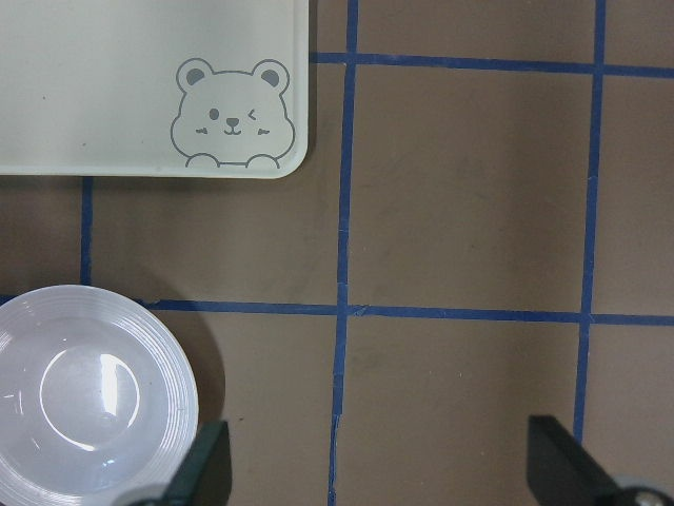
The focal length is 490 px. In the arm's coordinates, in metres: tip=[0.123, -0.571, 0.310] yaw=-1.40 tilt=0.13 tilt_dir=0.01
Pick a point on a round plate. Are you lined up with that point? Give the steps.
Round plate: at (99, 406)
Where the gripper would land: (346, 318)
Error right in the image: about -0.240 m
Error up in the image: about -0.078 m
Image right, in the arm's axes = (cos(yaw), sin(yaw)) = (cos(-1.40), sin(-1.40)) = (0.170, -0.985)
Image up, in the arm's axes = (-sin(yaw), cos(yaw)) = (0.985, 0.170)
Move = error right * image right + error up * image up = -0.240 * (0.170, -0.985) + (-0.078) * (0.985, 0.170) = (-0.118, 0.223) m
Target = tip + move = (0.123, -0.571) + (-0.118, 0.223) = (0.005, -0.348) m
Distance to move = sqrt((-0.118)^2 + 0.223^2) = 0.252 m
Lined up (within 0.02 m)? 0.252 >= 0.02, so no
